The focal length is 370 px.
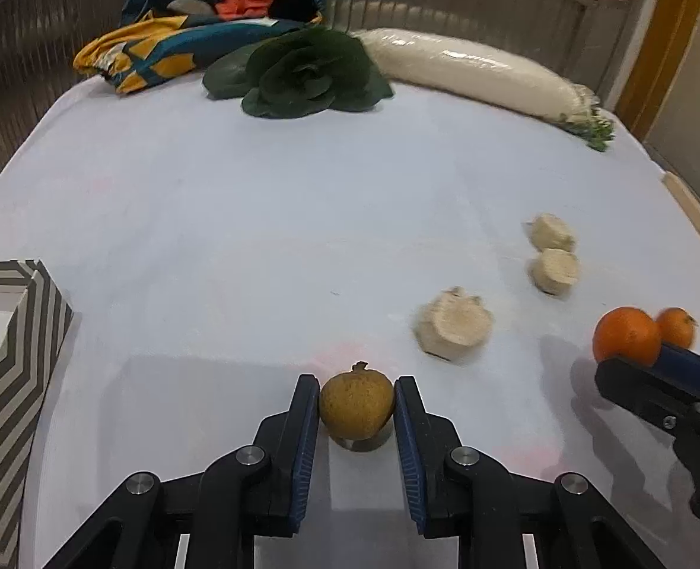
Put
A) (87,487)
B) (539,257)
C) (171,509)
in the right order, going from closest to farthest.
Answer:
(171,509)
(87,487)
(539,257)

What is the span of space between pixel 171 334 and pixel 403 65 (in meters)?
0.358

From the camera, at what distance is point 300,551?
96 millimetres

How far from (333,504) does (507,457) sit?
7.1 cm

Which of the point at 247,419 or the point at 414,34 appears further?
the point at 414,34

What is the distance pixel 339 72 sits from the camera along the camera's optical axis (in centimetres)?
28.8

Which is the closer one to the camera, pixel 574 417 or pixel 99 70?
pixel 574 417

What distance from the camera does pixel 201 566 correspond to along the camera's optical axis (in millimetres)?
44

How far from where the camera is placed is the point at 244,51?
29.2 cm

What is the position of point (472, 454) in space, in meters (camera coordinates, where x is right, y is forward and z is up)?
(0.029, 0.075, -0.039)

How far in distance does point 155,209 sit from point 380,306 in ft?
0.467

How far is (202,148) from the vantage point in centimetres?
23.7

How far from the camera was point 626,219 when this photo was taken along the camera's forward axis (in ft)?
0.863

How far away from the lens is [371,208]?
210 millimetres

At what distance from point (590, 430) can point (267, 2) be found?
0.535 metres

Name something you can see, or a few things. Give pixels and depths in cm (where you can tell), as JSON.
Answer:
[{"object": "small yellow-brown fruit", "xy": [357, 408], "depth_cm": 10.7}, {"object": "striped box", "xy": [12, 389]}]

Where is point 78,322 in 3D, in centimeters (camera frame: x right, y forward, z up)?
(-12.8, 13.7, -1.6)

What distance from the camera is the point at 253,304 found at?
157 mm
